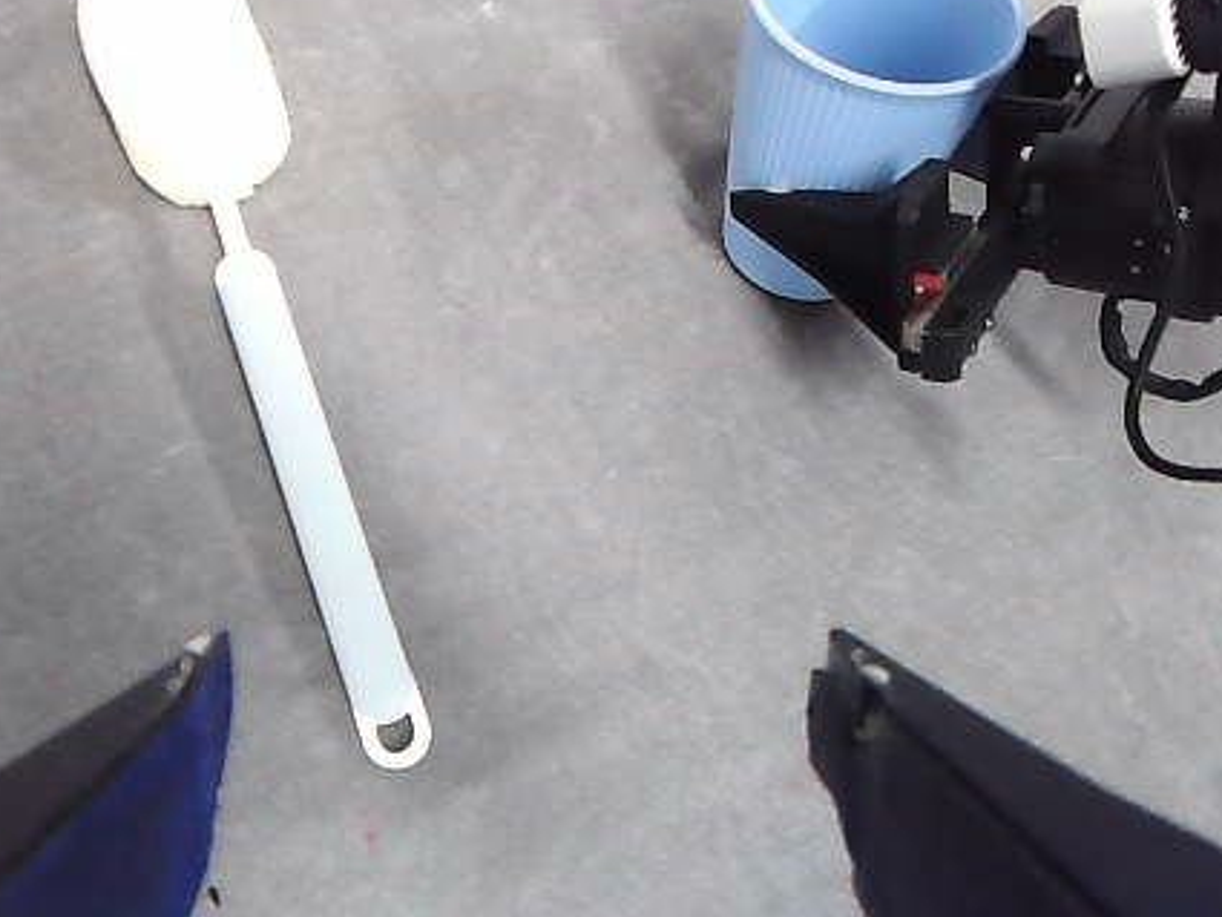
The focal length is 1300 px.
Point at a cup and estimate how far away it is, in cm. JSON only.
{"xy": [884, 10], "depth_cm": 42.9}
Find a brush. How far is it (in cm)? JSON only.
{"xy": [291, 415], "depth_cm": 39.0}
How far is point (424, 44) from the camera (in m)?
0.504
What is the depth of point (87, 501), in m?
0.388
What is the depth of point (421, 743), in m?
0.369
